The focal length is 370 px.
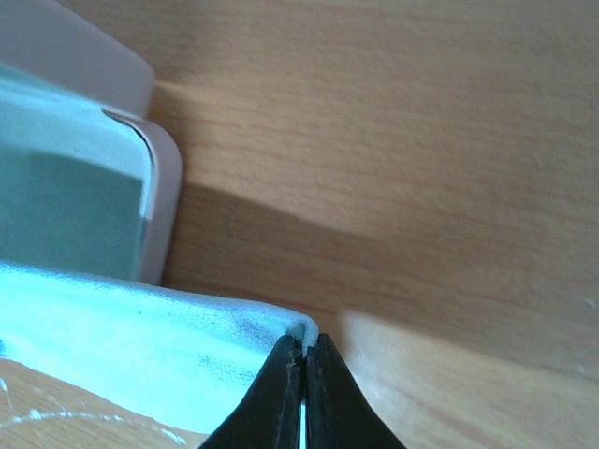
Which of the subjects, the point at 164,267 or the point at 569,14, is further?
the point at 164,267

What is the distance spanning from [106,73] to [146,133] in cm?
2.5

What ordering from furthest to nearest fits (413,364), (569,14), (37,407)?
1. (37,407)
2. (413,364)
3. (569,14)

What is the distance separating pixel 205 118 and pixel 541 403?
12.8cm

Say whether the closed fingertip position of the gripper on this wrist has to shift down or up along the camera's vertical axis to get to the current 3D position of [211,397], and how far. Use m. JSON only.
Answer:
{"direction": "down", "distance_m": 0.023}

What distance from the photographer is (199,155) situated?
0.118 meters

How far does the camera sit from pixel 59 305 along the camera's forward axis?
12.2 centimetres

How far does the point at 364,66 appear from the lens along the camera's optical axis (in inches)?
3.92

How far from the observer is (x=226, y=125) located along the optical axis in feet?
0.373

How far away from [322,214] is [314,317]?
0.033 m

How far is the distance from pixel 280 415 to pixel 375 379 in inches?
2.51

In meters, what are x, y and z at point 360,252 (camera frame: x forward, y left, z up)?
(0.108, -0.018, -0.009)

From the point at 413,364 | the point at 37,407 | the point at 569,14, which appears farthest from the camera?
the point at 37,407

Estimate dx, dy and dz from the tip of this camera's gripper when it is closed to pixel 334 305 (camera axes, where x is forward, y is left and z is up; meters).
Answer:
(0.018, -0.009, 0.007)

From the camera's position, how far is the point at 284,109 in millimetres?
108

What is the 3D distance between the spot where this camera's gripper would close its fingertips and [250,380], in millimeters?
24

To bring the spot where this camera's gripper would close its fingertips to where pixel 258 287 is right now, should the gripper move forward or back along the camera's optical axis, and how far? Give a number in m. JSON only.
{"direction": "forward", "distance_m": 0.024}

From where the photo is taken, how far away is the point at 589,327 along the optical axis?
3.70 inches

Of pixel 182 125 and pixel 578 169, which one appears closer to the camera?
pixel 578 169

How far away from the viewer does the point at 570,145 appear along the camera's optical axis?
89 millimetres

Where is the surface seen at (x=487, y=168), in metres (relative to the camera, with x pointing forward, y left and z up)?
(0.095, -0.049, 0.014)

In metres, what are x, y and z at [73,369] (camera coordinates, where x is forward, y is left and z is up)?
(0.133, 0.083, -0.054)

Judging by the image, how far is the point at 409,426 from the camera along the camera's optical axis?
0.369ft

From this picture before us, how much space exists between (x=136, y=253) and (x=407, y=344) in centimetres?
8.8

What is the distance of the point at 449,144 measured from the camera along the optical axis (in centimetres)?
9.7
